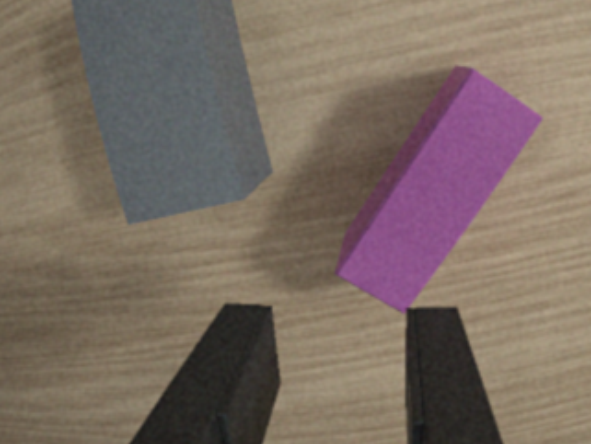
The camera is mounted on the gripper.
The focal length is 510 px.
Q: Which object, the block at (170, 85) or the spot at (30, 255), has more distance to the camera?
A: the spot at (30, 255)
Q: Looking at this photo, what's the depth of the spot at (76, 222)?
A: 0.213 m
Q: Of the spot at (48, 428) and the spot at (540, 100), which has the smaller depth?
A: the spot at (540, 100)
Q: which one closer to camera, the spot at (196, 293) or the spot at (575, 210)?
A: the spot at (575, 210)
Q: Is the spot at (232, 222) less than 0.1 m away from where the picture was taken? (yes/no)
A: no
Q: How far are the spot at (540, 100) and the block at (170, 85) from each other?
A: 0.125 m
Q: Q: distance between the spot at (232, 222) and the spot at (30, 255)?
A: 0.108 m
